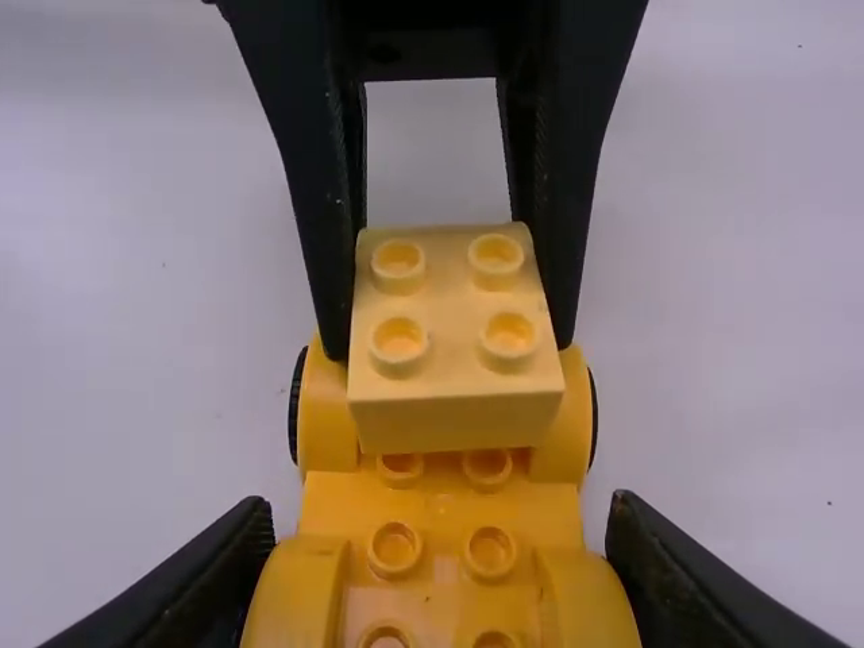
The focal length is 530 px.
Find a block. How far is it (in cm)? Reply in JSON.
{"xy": [455, 338], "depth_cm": 8.7}
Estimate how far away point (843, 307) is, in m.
0.164
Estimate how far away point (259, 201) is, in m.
0.186
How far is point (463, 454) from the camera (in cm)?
10.2
